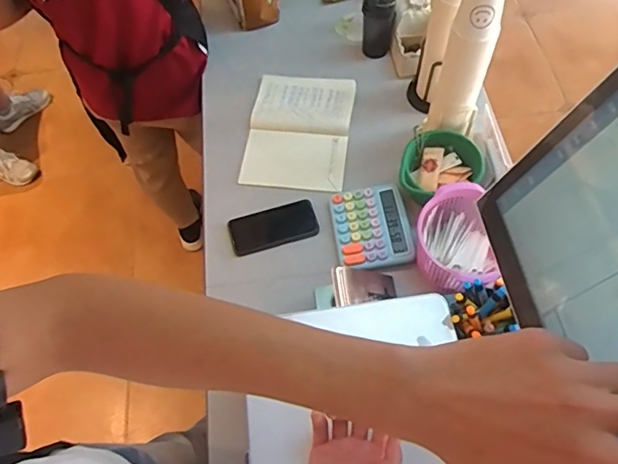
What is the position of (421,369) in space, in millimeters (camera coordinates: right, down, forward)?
(69, 84, 315)

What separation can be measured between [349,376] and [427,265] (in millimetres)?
575

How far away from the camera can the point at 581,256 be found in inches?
15.92

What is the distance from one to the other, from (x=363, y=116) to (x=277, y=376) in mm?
837

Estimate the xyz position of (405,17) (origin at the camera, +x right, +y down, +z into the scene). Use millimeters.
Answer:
(205, -458, 1101)

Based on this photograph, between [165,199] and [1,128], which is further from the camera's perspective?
[1,128]

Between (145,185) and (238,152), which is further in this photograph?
(145,185)

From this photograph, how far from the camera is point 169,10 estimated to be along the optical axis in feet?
3.454

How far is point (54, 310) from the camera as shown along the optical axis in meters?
0.353

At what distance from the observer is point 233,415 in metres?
0.806

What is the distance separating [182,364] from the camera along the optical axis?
344 millimetres

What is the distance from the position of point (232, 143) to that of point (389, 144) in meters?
0.322

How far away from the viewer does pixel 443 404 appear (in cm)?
30.5

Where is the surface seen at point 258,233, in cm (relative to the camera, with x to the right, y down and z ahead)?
(-9.4, 0.3, 96.5)

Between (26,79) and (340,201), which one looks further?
(26,79)

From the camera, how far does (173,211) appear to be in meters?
1.681

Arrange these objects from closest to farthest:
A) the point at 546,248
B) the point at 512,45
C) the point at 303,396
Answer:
the point at 303,396 < the point at 546,248 < the point at 512,45

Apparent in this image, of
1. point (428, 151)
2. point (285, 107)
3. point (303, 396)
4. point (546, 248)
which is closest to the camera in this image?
point (303, 396)

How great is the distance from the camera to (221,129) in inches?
42.56

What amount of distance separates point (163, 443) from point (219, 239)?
469 millimetres

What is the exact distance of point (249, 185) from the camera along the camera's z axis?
102.1 cm

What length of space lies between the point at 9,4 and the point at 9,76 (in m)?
1.415

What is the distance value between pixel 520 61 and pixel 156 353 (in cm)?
243.3
